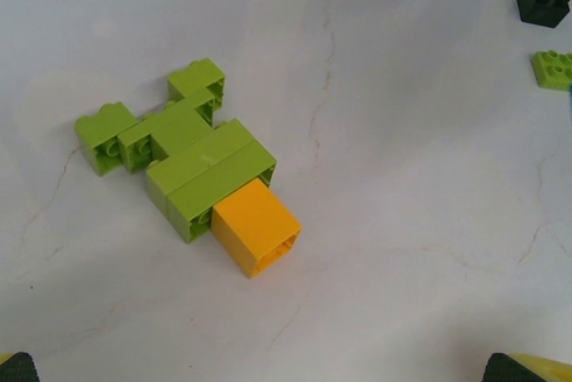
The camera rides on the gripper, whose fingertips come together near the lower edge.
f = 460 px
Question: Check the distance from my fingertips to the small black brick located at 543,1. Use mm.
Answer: around 436 millimeters

